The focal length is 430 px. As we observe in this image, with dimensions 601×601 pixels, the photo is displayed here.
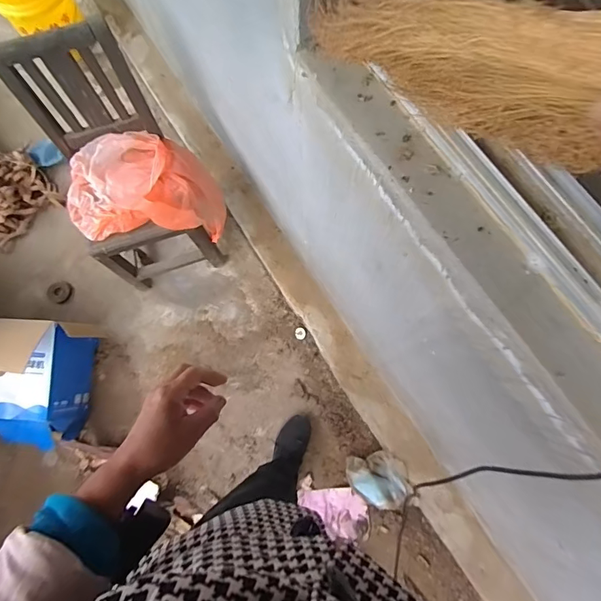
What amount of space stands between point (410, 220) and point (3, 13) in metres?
1.643

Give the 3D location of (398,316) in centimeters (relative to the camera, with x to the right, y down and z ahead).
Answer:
(18.2, 2.9, 78.7)

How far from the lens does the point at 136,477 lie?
1.266 ft

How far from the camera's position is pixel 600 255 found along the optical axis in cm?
45.3

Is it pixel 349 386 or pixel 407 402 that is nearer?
pixel 407 402

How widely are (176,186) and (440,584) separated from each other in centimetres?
131.4

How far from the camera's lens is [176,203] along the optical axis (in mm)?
1122

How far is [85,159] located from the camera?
3.718 feet

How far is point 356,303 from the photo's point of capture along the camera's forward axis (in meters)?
1.041

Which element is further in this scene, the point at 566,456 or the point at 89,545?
the point at 566,456

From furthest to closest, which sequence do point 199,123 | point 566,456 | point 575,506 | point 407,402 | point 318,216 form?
1. point 199,123
2. point 407,402
3. point 318,216
4. point 575,506
5. point 566,456

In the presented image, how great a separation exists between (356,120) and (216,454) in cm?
107.9

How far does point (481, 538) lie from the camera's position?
1.145 m

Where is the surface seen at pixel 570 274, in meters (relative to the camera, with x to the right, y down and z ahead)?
(0.289, -0.027, 0.453)

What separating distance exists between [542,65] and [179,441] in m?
0.403

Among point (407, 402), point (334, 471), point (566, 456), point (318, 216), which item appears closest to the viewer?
point (566, 456)

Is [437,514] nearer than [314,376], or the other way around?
[437,514]

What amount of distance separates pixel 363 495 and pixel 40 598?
102.9 centimetres

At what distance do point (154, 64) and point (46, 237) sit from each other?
2.390ft

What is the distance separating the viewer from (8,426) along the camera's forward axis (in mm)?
1193

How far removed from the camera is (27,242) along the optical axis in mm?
1499

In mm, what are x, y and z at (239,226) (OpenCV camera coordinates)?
(-213, -257, 1481)

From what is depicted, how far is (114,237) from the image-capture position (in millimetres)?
1135
